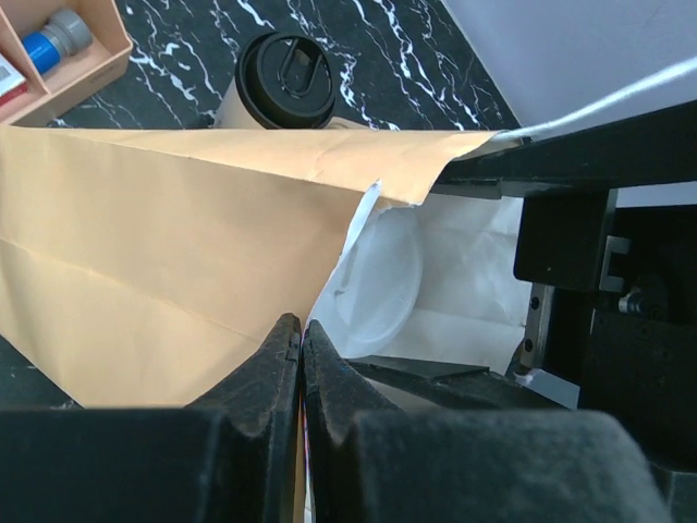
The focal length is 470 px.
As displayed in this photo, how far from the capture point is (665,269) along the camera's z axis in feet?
0.576

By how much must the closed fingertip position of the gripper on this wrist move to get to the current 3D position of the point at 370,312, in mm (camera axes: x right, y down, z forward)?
(25, 4, 67)

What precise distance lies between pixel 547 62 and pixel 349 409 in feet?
2.460

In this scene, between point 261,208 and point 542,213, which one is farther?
point 542,213

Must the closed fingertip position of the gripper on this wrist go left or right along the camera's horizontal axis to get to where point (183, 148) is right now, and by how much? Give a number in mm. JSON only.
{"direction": "left", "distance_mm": 48}

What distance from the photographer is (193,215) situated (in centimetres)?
16.7

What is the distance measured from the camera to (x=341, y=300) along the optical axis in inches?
7.87

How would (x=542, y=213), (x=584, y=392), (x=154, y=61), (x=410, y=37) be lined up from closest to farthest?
(x=584, y=392), (x=542, y=213), (x=154, y=61), (x=410, y=37)

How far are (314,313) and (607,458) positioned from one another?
11.4 centimetres

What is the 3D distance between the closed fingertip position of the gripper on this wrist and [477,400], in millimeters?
73

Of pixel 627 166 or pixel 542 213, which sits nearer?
pixel 627 166

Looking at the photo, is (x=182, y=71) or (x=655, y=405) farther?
(x=182, y=71)

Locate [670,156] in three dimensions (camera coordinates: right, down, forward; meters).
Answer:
(0.093, -0.031, 0.145)

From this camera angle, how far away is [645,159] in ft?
0.493

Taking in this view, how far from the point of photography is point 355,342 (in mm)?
210

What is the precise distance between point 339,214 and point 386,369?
8.4cm

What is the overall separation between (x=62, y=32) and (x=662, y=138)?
41.4 centimetres

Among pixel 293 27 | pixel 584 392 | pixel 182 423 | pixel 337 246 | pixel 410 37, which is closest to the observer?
pixel 182 423

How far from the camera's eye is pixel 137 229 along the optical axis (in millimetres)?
182

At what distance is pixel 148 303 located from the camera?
18.4 centimetres

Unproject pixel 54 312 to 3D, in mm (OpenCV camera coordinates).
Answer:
(-142, 24, 215)

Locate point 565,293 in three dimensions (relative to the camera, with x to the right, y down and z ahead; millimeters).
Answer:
(94, 14, 214)

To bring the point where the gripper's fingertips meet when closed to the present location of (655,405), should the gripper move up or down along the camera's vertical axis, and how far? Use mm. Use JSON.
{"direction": "down", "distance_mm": 27}

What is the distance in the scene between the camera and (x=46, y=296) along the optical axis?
217 mm

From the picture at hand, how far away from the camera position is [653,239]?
0.180 metres

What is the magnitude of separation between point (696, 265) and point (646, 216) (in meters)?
0.025

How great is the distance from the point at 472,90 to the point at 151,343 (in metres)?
0.619
